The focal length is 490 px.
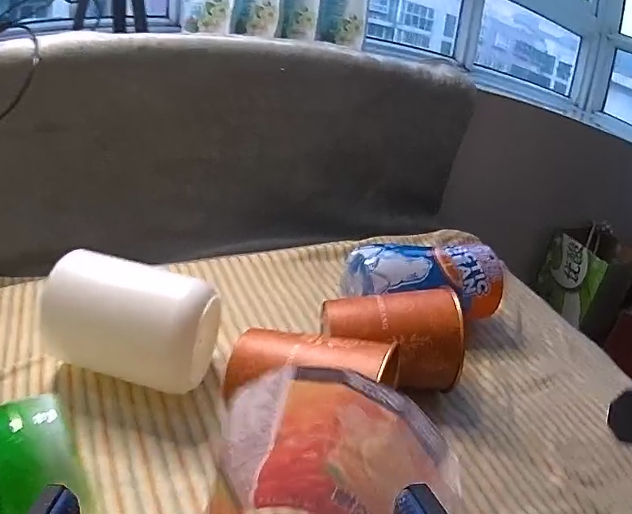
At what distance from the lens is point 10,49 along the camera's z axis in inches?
13.08

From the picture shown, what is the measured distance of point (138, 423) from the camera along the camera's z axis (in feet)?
0.83

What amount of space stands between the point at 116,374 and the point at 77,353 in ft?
0.08

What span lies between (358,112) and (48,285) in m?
0.36

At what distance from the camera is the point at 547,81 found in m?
1.67

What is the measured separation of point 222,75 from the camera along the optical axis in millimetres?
425

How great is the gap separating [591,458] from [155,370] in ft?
0.97

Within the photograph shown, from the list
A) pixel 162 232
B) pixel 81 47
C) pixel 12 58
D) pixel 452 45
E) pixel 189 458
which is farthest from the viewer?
pixel 452 45

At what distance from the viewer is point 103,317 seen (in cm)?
24.7

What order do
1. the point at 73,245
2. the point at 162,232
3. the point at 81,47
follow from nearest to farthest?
the point at 81,47 → the point at 73,245 → the point at 162,232

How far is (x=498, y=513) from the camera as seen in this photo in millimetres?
236

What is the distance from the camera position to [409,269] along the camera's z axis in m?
0.35

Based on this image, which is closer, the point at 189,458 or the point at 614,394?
the point at 189,458

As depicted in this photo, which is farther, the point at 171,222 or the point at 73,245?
the point at 171,222

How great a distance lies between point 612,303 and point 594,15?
4.803 feet

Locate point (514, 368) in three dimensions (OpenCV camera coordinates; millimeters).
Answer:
(161, 81, 365)

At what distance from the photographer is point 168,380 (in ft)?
0.83

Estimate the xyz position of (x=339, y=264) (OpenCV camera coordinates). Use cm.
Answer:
(2.1, 0.7, 45.5)

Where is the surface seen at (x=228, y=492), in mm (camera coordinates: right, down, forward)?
(-24, 67, 128)

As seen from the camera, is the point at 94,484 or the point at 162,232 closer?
the point at 94,484

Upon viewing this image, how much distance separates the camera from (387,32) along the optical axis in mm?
1350

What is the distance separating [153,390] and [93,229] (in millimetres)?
208

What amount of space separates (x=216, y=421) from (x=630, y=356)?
0.69m
